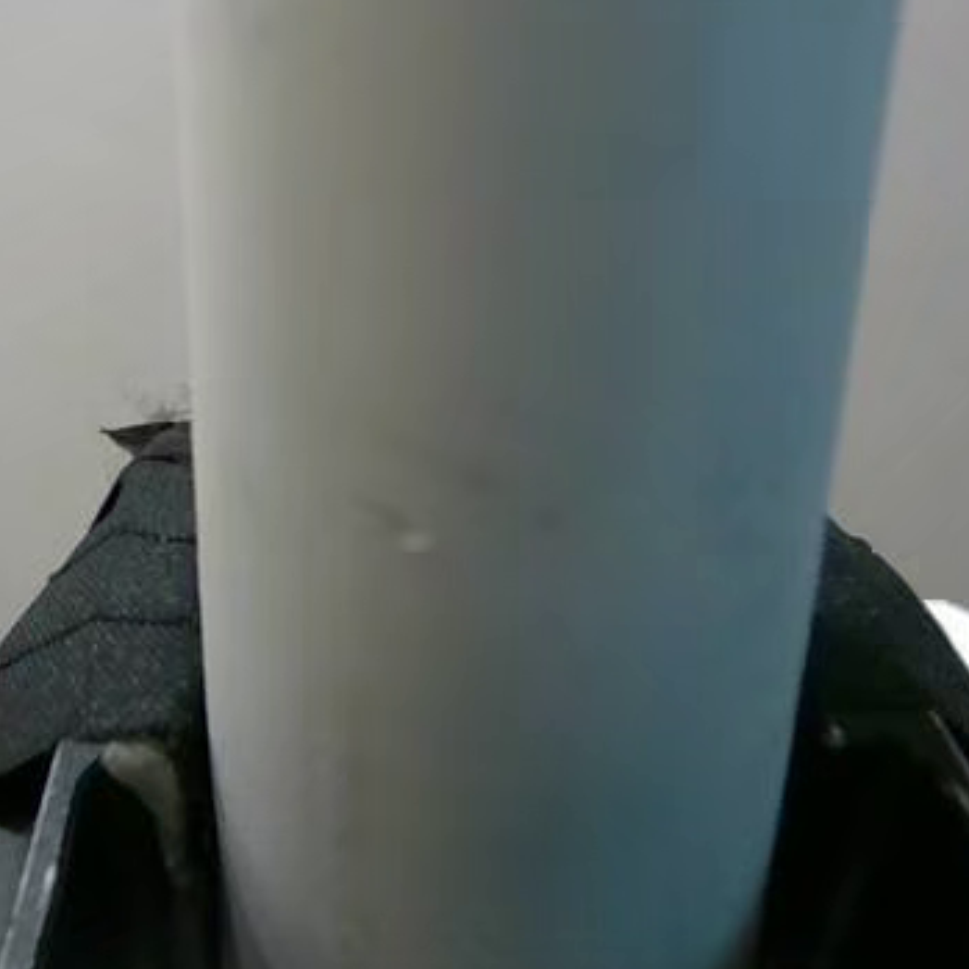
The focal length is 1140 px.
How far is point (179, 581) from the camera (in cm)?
7.2
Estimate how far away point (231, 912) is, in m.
0.065
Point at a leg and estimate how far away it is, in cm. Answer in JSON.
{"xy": [548, 306], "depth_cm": 5.7}
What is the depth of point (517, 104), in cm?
5.5
